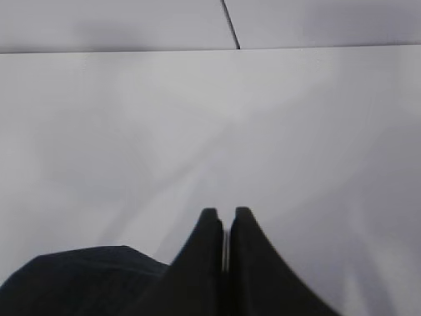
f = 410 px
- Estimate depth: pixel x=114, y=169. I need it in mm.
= 401
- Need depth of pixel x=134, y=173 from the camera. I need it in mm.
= 391
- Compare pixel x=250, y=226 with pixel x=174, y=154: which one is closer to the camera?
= pixel x=250, y=226
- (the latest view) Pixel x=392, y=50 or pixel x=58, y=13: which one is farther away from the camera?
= pixel x=58, y=13
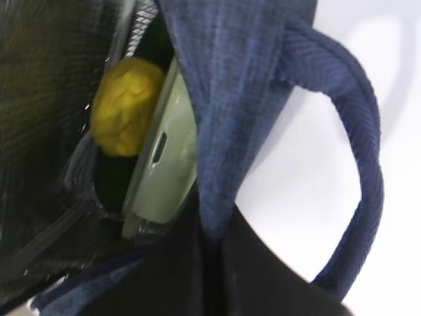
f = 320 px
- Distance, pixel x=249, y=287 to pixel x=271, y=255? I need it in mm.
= 16
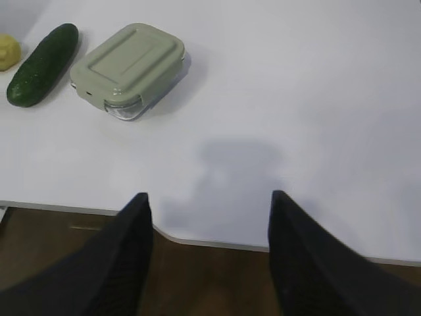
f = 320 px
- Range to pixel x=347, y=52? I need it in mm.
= 504
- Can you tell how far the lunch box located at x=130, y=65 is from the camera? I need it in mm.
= 391
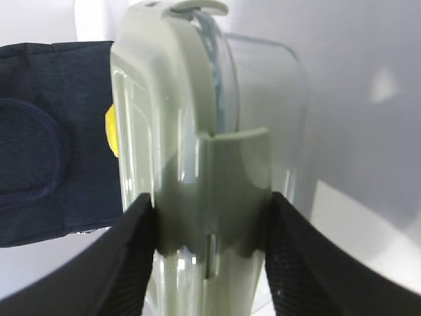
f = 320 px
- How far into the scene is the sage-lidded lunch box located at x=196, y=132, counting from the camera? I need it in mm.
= 82
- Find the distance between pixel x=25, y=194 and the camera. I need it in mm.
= 355
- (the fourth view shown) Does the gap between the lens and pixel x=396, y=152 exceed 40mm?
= yep
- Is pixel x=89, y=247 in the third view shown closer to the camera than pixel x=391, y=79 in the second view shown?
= yep
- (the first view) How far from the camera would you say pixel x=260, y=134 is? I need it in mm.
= 369
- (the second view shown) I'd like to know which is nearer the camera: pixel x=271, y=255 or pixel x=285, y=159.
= pixel x=271, y=255
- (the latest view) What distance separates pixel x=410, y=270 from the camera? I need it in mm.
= 100
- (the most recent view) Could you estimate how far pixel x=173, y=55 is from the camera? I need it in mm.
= 89
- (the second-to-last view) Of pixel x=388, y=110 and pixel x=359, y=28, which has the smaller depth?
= pixel x=388, y=110
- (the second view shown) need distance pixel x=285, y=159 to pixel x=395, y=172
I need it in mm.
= 76
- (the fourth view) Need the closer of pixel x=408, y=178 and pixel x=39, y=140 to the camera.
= pixel x=408, y=178
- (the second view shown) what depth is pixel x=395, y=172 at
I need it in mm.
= 229
